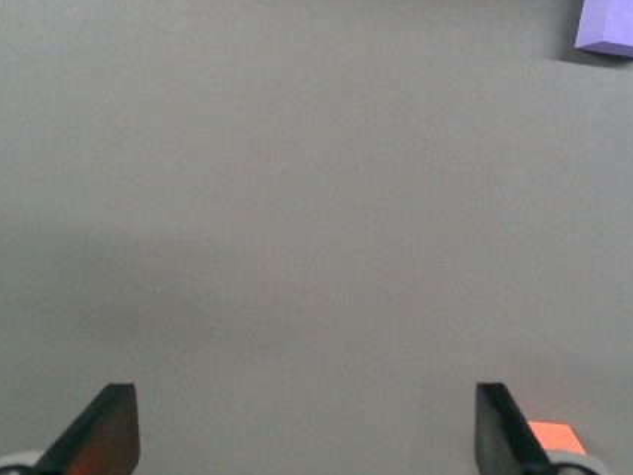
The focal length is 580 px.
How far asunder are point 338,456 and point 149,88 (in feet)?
1.315

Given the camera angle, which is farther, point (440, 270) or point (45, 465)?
point (440, 270)

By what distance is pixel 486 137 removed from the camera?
0.511 meters

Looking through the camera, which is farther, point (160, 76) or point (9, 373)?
point (9, 373)

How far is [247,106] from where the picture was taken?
0.519m

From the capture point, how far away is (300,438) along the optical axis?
58.8 centimetres

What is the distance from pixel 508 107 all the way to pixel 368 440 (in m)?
0.347

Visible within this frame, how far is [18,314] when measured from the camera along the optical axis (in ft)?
1.899

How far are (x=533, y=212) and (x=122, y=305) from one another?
40.0 cm

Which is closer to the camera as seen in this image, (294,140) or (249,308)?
(294,140)

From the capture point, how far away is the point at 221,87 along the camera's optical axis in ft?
1.696

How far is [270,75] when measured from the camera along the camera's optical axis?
0.512 meters

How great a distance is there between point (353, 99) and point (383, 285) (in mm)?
175

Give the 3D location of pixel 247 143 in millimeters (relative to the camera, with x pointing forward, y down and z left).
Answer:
(527, -86, 63)

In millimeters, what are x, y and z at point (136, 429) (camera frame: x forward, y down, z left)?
(166, 54, 50)

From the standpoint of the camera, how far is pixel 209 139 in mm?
528

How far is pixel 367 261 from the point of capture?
1.782 feet
